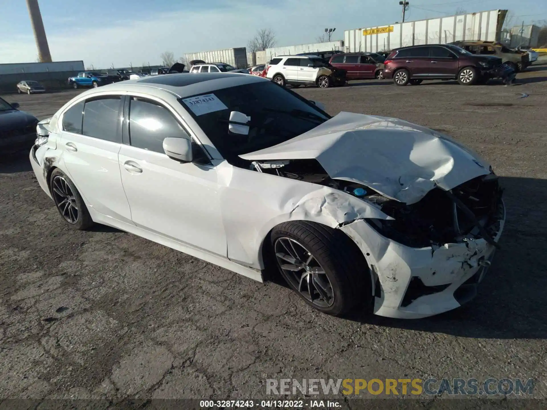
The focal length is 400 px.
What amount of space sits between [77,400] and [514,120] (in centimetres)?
950

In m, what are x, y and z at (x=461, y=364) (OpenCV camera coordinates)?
(1.11, 0.94, 2.37)

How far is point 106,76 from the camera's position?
40.2 meters

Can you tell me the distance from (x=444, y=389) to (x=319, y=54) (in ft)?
104

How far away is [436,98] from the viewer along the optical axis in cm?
1304

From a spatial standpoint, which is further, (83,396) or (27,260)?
(27,260)

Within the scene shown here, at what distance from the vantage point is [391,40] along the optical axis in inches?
1547

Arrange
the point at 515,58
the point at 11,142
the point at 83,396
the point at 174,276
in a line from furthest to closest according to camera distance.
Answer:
the point at 515,58 → the point at 11,142 → the point at 174,276 → the point at 83,396

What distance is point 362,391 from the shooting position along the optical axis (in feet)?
7.43

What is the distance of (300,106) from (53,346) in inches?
120

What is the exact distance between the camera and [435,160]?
3.07m

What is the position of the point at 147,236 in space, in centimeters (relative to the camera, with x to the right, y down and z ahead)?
(-121, 30, 386)

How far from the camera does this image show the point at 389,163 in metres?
3.01

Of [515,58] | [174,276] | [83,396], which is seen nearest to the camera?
[83,396]

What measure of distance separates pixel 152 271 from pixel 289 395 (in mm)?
1934

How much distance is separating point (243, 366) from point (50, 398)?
3.85 ft

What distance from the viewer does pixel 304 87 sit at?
23109 mm

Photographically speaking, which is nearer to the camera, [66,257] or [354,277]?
[354,277]

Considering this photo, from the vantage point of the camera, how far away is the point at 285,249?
2.88 m

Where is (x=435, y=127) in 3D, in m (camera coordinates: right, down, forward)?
(3.45, -1.65, 8.55)

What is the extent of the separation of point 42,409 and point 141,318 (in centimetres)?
86

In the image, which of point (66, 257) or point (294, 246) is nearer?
point (294, 246)

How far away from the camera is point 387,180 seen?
280 cm
